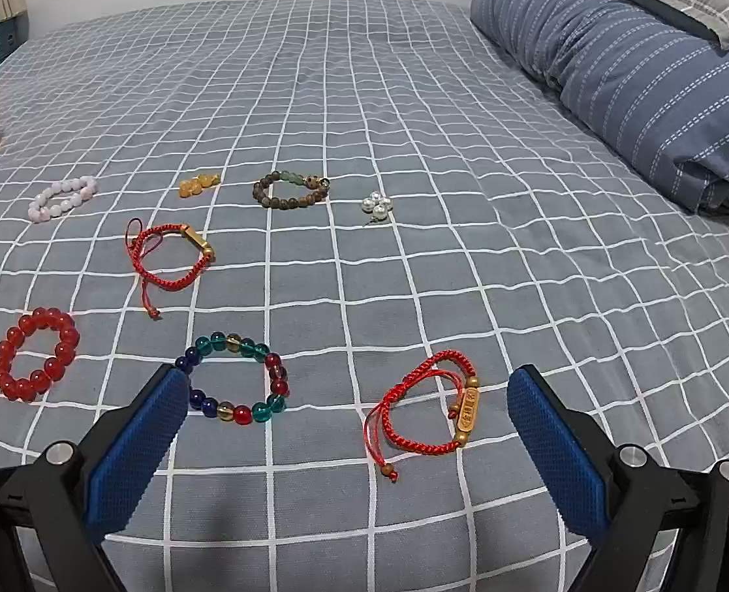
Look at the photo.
Question: The folded striped duvet at (667,89) and the gold tag at (468,410): which is further from the camera?
1: the gold tag
2: the folded striped duvet
Answer: 2

Question: The gold bar at (196,241) — depth?
1: 465 millimeters
2: 270 millimeters
Answer: 2

Question: What's the camera's distance to the surface at (414,54)?
1: 731 millimeters
2: 1083 millimeters
Answer: 1

Question: Which one's nearer, the surface at (102,79) or the small amber charm at (196,185)?
1: the small amber charm at (196,185)
2: the surface at (102,79)
Answer: 1

Question: Which is at less depth: the surface at (226,552) or the surface at (543,456)?
1: the surface at (226,552)
2: the surface at (543,456)
Answer: 2

Question: Need depth of the surface at (312,154) from the camera.
1: 385 millimeters
2: 1778 millimeters
3: 179 millimeters
4: 828 millimeters
Answer: 1

Question: depth from camera for the surface at (342,209)
1: 152 millimeters
2: 71 millimeters
3: 322 millimeters
4: 685 millimeters
Answer: 3

Question: In this picture, how far from the camera is the surface at (290,304)?
1: 792 millimeters
2: 142 millimeters
3: 447 millimeters
4: 252 millimeters
Answer: 4

